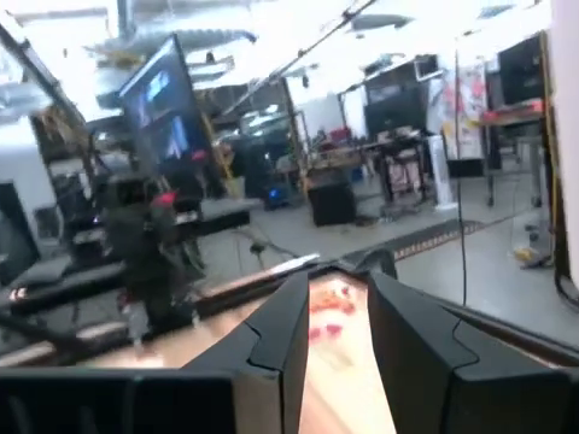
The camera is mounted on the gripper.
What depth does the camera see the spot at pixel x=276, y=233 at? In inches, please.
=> 204.2 inches.
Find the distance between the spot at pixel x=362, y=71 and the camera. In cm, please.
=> 500.2 centimetres.
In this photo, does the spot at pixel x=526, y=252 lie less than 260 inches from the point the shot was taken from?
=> Yes.
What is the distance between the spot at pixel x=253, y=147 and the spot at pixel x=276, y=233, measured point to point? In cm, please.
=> 121.5 centimetres.
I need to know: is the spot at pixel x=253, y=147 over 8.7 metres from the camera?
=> No.
